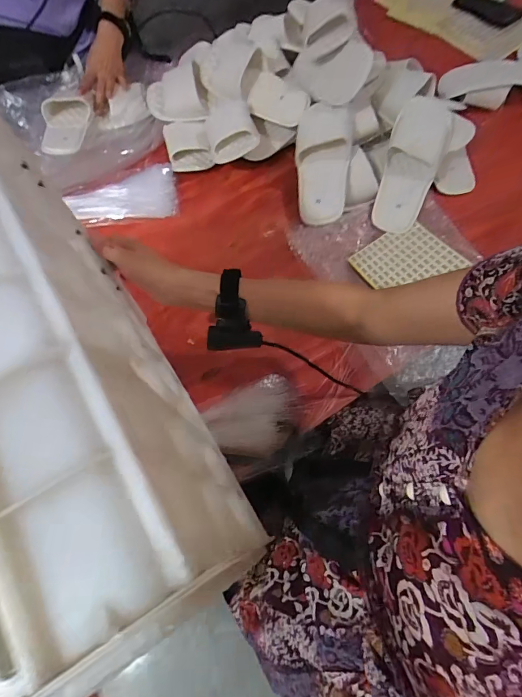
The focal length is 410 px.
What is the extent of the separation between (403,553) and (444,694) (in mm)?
71

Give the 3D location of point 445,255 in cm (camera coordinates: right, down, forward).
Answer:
(32.4, -16.4, 71.8)

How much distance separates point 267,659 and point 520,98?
1.064 meters

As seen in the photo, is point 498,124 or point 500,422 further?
point 498,124

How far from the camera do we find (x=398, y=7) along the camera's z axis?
100.4cm

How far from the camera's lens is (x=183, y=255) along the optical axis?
0.777 m

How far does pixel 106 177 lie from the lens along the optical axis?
85.4 centimetres

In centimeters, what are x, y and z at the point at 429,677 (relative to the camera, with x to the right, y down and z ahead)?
(9.6, 18.7, 23.2)

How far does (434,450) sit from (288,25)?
911 millimetres

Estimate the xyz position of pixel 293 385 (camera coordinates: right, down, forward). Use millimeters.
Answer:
(52, 58, 652)

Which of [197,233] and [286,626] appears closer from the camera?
[286,626]

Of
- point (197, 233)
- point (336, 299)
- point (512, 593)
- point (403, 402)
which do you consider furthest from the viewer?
point (197, 233)

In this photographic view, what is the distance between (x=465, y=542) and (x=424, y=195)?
677 millimetres

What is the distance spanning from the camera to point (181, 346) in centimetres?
69.2

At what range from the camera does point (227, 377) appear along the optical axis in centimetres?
67.2

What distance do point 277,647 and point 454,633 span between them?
341 millimetres

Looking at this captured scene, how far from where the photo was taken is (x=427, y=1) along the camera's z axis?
102.7 centimetres

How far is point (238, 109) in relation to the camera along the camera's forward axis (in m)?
0.799

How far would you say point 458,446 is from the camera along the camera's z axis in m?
0.270

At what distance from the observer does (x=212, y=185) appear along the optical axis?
835 mm

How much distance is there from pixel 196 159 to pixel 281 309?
21.27 inches

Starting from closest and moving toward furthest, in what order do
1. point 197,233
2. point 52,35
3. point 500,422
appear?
point 500,422, point 197,233, point 52,35

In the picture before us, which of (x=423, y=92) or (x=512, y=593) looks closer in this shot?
(x=512, y=593)
